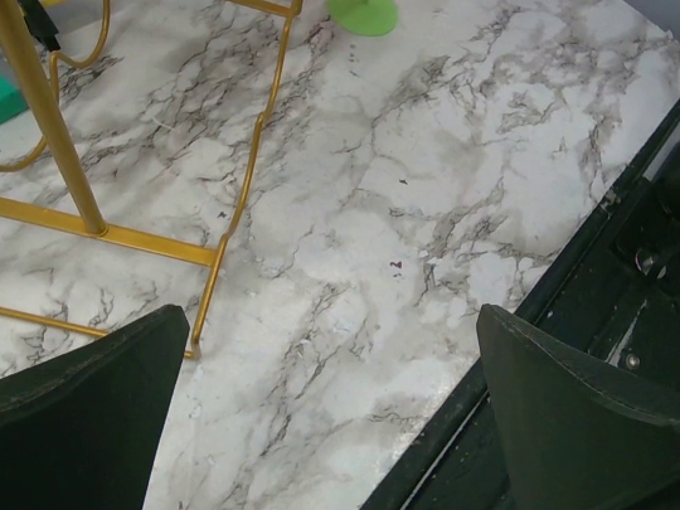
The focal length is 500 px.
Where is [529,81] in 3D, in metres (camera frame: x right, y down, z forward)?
(0.200, -0.183, 0.511)

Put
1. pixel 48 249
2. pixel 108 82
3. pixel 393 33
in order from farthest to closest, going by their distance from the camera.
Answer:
pixel 393 33 → pixel 108 82 → pixel 48 249

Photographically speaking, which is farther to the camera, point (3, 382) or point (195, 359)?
point (195, 359)

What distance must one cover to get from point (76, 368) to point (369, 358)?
26.8 centimetres

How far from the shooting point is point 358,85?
0.457 m

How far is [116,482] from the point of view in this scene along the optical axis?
10.7 cm

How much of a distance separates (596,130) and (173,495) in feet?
1.637

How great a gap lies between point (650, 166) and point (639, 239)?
10.5cm

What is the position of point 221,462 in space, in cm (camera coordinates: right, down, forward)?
(-7.2, 12.7, 30.2)

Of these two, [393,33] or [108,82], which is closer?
[108,82]

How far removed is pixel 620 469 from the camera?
71 millimetres

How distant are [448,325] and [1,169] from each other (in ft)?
1.056

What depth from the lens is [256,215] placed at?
37.8 centimetres

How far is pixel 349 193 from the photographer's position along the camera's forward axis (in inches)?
15.91

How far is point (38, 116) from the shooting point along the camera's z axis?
0.206m

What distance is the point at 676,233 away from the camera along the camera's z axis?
45.0 cm

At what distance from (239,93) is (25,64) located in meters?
0.253

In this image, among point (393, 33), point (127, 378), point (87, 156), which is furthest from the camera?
point (393, 33)

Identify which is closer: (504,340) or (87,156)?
(504,340)

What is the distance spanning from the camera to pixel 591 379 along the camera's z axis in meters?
0.086

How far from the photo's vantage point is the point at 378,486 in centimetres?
31.5

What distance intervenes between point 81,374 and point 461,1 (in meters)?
0.574

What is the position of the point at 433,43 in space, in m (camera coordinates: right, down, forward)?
(0.097, -0.219, 0.504)
